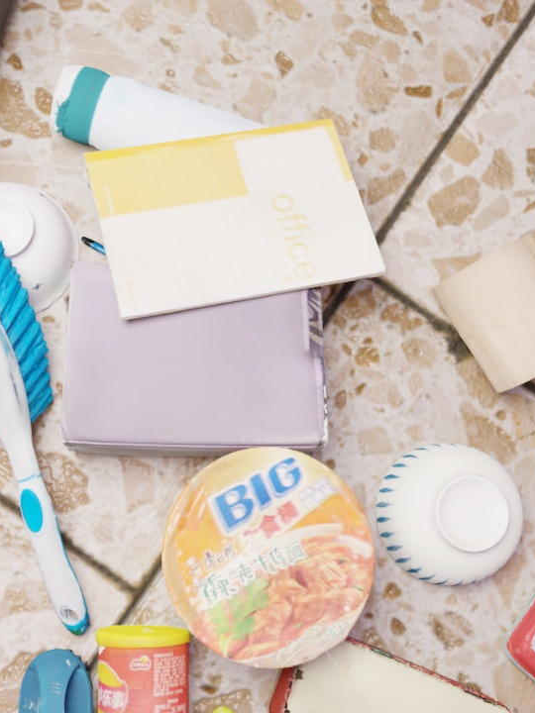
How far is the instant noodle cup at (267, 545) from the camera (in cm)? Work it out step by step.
Opposite edges: (270, 447), (271, 669)
Real size ≈ 16.6 cm
Apparent size = √((271 - 270)² + (669 - 447)²) = 222 px
Focal length ≈ 910 px
Distance from the camera = focal length × real size / apparent size = 910 × 16.6 / 222 = 68.0 cm
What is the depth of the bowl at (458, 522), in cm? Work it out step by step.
Opposite edges: (375, 514), (523, 514)
Real size ≈ 11.9 cm
Apparent size = 523 - 375 = 148 px
Distance from the camera = focal length × real size / apparent size = 910 × 11.9 / 148 = 73.2 cm
